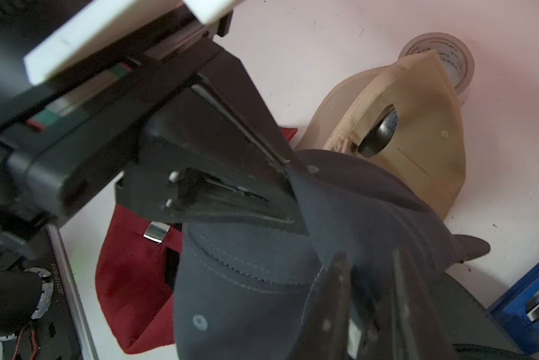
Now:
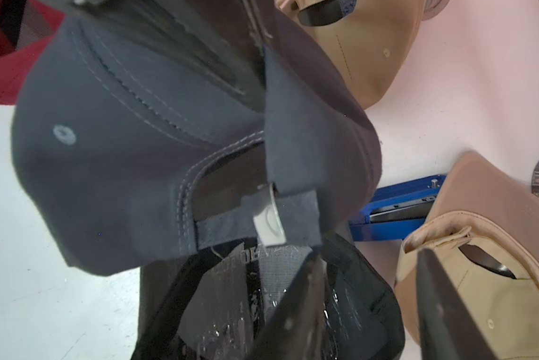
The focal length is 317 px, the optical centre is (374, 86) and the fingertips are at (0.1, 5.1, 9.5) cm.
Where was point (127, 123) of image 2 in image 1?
[231, 292]
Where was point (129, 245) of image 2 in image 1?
out of view
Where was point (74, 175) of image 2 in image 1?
[221, 357]
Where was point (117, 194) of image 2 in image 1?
out of view
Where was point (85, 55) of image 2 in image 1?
[194, 250]
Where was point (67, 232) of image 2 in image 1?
out of view
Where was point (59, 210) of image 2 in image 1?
out of view
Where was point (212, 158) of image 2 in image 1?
[310, 300]
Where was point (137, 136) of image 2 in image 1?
[241, 301]
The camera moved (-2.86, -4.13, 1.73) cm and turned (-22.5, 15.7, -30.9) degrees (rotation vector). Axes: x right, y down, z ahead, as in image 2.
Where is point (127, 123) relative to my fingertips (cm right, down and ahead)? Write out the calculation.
Same point in image 1: (231, 292)
Lens distortion: small, but non-square pixels can throw off triangulation
Depth ≈ 12.9 cm
Right of the camera = (x - centre x) · depth / focal length = (127 - 374) · 12.9 / 317 = -10.1 cm
Down from the camera = (y - centre y) · depth / focal length = (123 - 86) · 12.9 / 317 = 1.5 cm
Offset = (right, down, depth) - fingertips = (-10.1, 1.5, 12.9) - (0.1, 5.1, 9.5) = (-10.2, -3.6, 3.4) cm
Between the fingers? no
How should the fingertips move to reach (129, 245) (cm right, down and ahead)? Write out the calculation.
Same point in image 1: out of view, so can't triangulate
Depth ≈ 17.2 cm
Right of the camera ≈ -13.2 cm
Down from the camera ≈ 8.0 cm
Offset = (right, down, depth) - fingertips = (-13.2, 8.0, 17.2) - (0.1, 5.1, 9.5) = (-13.3, 2.9, 7.7) cm
Between the fingers? no
